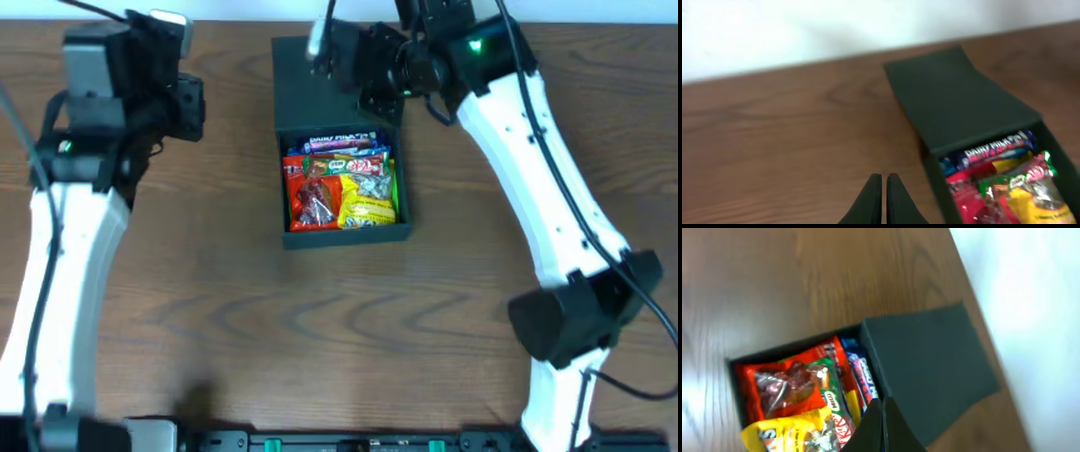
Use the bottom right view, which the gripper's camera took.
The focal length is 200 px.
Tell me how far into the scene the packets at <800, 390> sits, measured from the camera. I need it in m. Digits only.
0.273
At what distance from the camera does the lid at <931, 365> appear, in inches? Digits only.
14.4
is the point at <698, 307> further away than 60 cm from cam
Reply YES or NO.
NO
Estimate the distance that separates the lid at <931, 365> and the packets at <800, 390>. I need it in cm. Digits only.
22.3
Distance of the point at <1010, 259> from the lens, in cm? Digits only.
38.3
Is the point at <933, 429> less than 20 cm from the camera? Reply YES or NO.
NO
